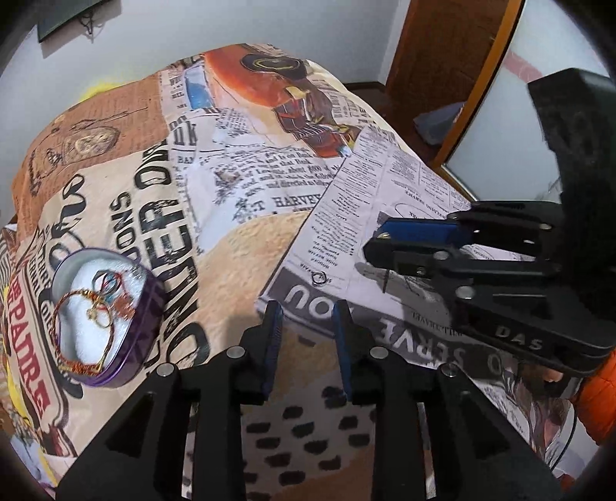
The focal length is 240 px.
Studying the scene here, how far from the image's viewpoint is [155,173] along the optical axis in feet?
0.618

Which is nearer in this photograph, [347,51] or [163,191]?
[163,191]

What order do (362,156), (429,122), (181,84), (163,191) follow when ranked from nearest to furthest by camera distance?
(163,191)
(362,156)
(181,84)
(429,122)

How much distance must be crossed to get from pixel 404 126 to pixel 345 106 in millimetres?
1352

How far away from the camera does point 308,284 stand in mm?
148

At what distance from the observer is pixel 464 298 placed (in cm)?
7.3

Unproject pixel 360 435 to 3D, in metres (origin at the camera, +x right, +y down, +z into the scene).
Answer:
(0.026, 0.094, 0.089)

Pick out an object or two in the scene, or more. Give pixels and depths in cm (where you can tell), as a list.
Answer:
- purple heart-shaped tin [112,312]: 11.4 cm
- wooden door [443,50]

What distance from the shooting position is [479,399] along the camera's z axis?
0.156 feet

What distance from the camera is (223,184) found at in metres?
0.200

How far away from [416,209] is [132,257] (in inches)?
10.88

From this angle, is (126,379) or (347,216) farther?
(347,216)

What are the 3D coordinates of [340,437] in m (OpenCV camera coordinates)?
(0.016, 0.093, 0.089)

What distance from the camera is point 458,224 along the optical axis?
4.67 inches

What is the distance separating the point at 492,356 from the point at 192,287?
20.8 cm

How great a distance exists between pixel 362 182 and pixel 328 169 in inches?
1.56

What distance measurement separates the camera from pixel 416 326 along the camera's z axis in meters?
0.132

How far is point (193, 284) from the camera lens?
0.147m
